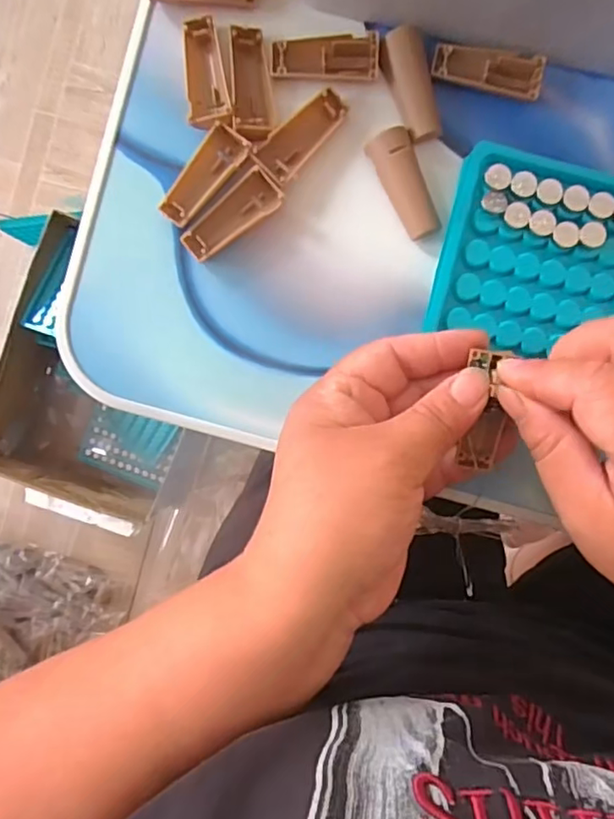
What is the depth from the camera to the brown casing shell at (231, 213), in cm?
27.2
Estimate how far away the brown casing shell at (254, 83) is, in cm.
27.2
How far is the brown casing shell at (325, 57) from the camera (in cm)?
27.3
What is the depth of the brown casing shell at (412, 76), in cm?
27.1
